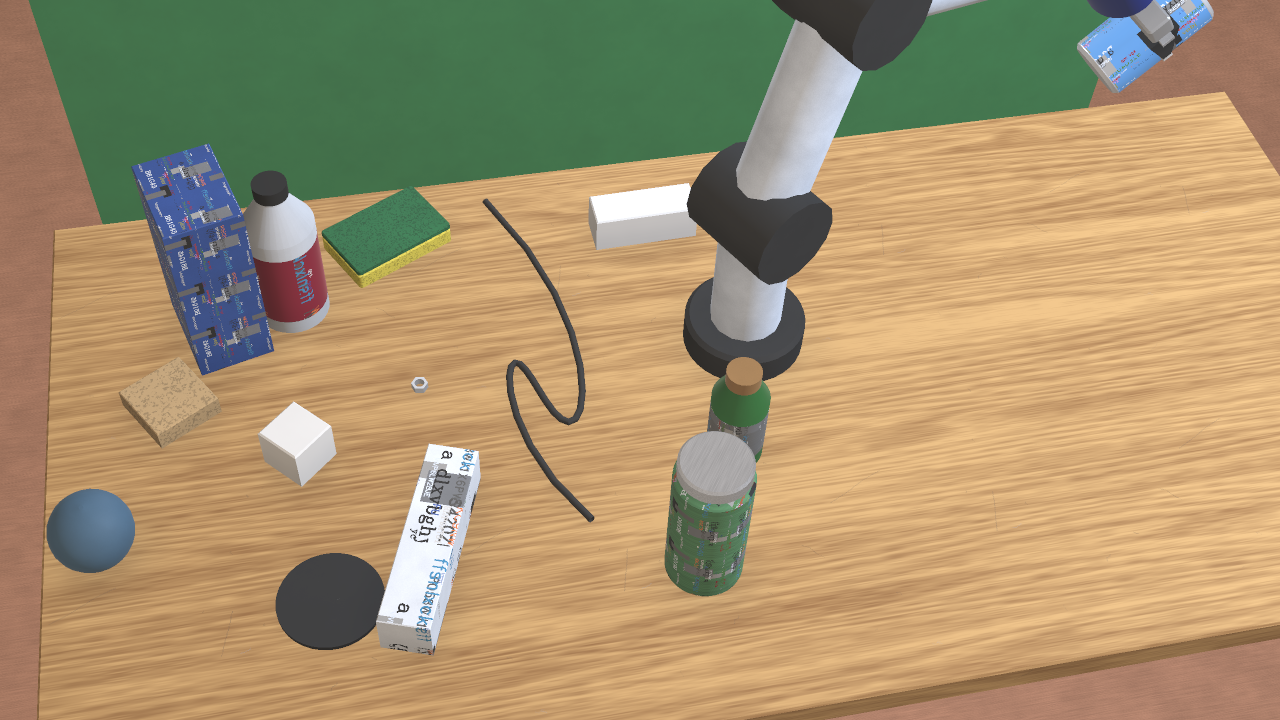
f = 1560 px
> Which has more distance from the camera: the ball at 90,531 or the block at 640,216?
That would be the block.
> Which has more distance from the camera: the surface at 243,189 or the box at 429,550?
That would be the surface at 243,189.
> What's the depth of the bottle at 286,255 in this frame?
It's about 1.34 metres away.
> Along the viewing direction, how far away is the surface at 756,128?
Its depth is about 1.25 metres.
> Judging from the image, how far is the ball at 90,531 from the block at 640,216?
Estimated: 0.57 metres.
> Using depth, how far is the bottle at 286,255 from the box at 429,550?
I get 0.30 metres.
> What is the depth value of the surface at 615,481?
1.33 metres, roughly.
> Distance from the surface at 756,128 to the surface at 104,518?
Just about 0.60 metres.
